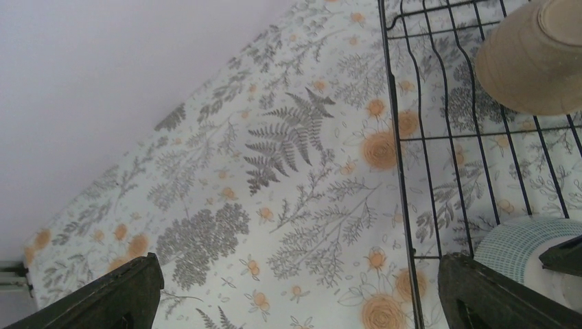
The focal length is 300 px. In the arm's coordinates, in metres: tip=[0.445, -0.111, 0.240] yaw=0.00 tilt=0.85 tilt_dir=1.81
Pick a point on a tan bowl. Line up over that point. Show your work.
Tan bowl: pixel (539, 62)
Spot straight below the gripper: (358, 277)
Error right in the picture ≈ 0.173 m
Error up in the picture ≈ 0.168 m
Picture right, in the arm's axes = (cos(yaw), sin(yaw)) = (cos(0.00), sin(0.00)) = (1.000, 0.000)
Picture up, in the arm's axes = (-sin(yaw), cos(yaw)) = (0.000, 1.000)
Move = error right · picture right + error up · picture up = 0.173 · (1.000, 0.000) + 0.168 · (0.000, 1.000) = (0.173, 0.168) m
Goal = tip + move = (0.445, -0.111) + (0.173, 0.168) = (0.618, 0.057) m
Distance to move = √(0.173² + 0.168²) = 0.241 m
Already lined up (within 0.02 m)? 0.241 ≥ 0.02, so no
